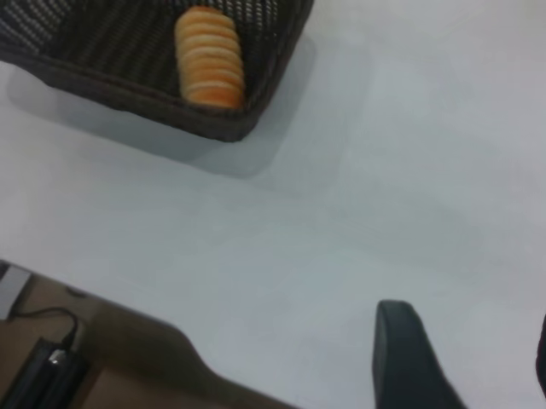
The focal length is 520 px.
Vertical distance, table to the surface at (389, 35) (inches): 0.0
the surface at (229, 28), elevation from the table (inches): 1.7
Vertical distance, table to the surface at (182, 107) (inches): 3.7
